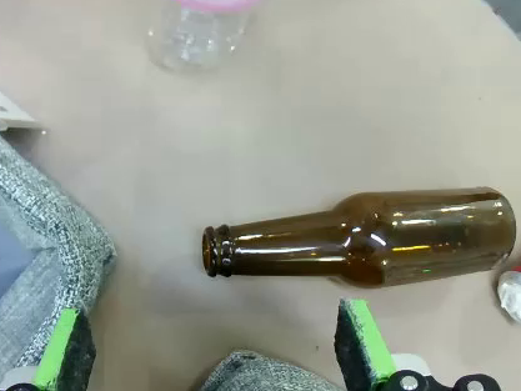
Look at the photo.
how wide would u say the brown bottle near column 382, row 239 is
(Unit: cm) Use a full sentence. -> The real-world width of the brown bottle near column 382, row 239 is close to 5.0 cm.
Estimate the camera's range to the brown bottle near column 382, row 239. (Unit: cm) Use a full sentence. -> In camera coordinates, the brown bottle near column 382, row 239 has a depth of 22.6 cm.
